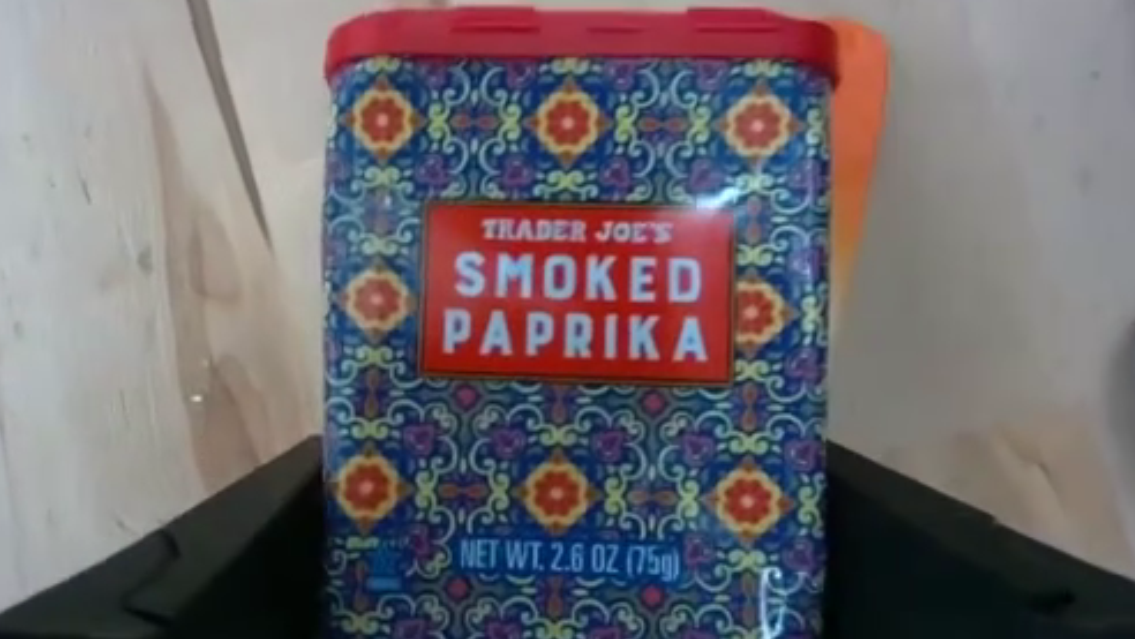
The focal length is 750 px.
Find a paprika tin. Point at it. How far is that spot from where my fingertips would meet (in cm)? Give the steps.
Where the fingertips would meet: pixel (551, 463), depth ≈ 11.0 cm
Paprika tin: pixel (575, 220), depth ≈ 8.7 cm
Ahead = object depth - fingertip depth = 8.7 - 11.0 = -2.3 cm
Right of the fingertips ≈ 0.1 cm
Down from the fingertips ≈ -3.2 cm
Total distance = √(ahead² + right² + down²) = √((-2.3)² + 0.1² + (-3.2)²) = 3.9 cm
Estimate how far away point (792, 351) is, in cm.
8.5
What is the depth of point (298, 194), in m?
0.133
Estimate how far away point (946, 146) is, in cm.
13.0
